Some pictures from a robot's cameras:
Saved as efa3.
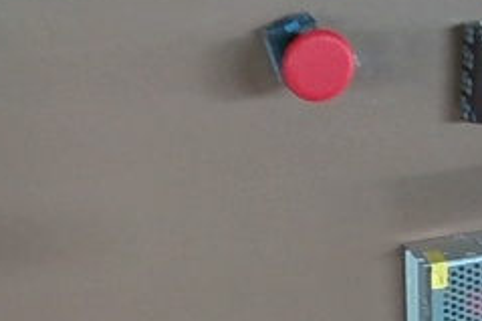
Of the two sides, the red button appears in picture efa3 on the right.
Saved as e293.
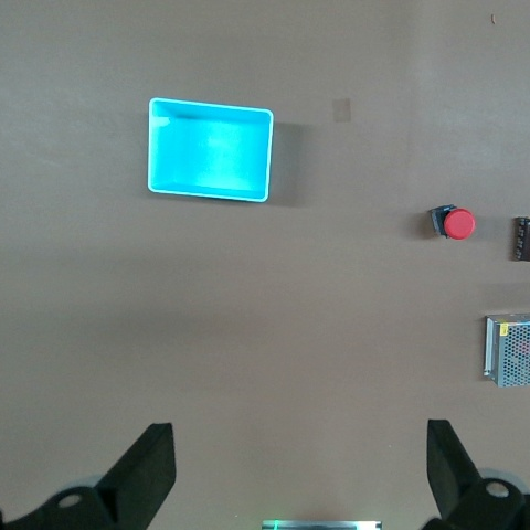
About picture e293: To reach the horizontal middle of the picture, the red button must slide left.
